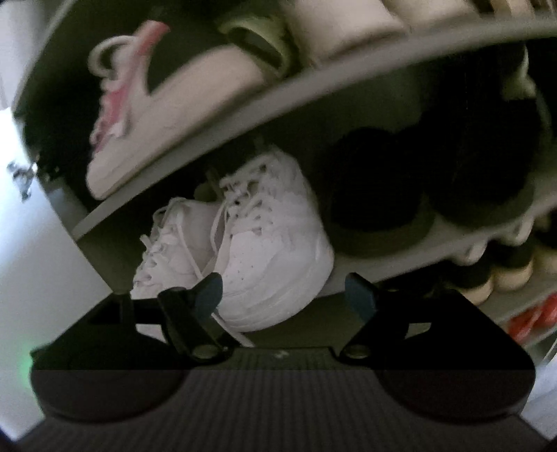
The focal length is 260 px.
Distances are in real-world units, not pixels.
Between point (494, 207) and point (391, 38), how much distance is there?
173mm

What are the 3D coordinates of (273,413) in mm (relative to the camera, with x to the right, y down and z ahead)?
(-2, 36, 40)

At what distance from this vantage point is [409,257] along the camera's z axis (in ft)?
0.710

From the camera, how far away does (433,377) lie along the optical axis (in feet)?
0.146

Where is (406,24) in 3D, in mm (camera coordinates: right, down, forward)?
(86, -140, 124)

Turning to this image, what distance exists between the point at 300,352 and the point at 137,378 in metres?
0.041

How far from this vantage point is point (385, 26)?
0.408 ft

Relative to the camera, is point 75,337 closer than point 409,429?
No

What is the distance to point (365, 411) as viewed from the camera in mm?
39

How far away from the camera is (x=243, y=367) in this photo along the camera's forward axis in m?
0.055

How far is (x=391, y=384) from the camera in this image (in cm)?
4.5

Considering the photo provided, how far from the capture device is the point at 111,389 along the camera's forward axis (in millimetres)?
39

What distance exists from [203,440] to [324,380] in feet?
0.094

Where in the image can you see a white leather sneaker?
(275, 250)

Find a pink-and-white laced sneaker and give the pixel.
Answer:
(118,115)

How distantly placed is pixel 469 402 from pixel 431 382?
0.011 meters

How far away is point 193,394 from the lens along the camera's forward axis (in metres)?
0.043
